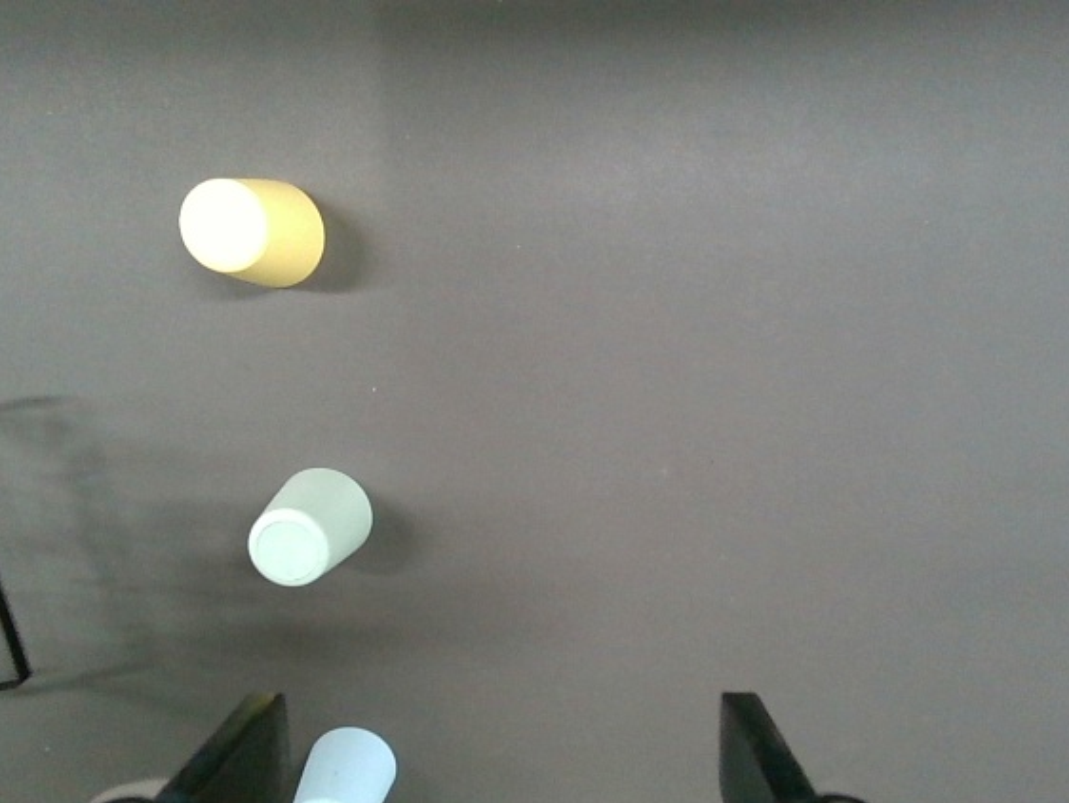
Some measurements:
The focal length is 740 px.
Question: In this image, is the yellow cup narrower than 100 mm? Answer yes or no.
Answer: Yes.

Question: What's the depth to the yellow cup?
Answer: 454 mm.

